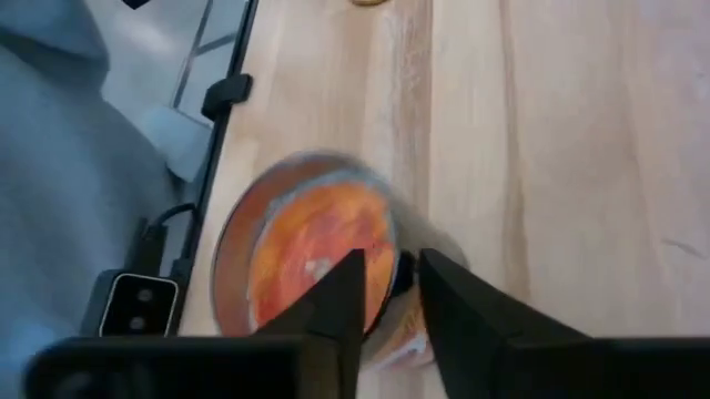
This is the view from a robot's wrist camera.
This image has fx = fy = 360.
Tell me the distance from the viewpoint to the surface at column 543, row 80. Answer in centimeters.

Around 17 cm.

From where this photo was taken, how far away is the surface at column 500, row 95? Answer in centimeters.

Around 18 cm.

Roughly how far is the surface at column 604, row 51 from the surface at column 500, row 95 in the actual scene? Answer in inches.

Around 2 in.

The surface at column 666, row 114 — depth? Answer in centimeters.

Around 15 cm.

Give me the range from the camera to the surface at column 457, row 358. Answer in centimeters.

Around 8 cm.

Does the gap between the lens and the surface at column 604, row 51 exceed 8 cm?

Yes.

